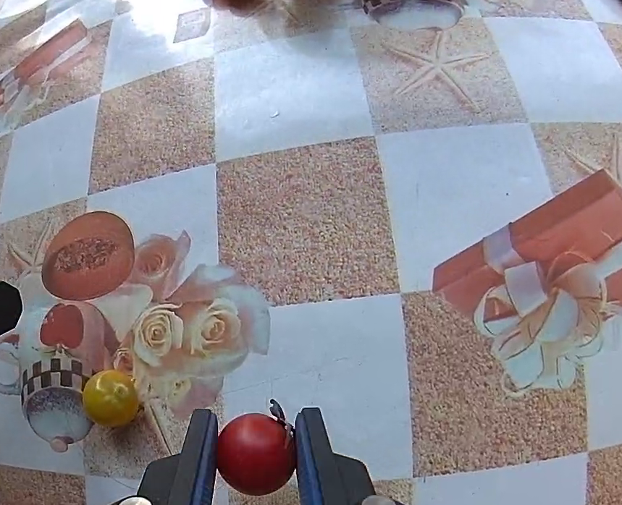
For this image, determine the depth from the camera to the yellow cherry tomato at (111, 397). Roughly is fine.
I'd estimate 0.14 m.
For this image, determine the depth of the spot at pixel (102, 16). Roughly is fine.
I'd estimate 0.24 m.
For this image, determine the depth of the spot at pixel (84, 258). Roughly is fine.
I'd estimate 0.18 m.
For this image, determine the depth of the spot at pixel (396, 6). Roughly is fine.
I'd estimate 0.20 m.
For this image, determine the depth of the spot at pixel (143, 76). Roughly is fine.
I'd estimate 0.21 m.
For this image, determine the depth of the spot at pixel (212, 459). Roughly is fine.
I'd estimate 0.10 m.
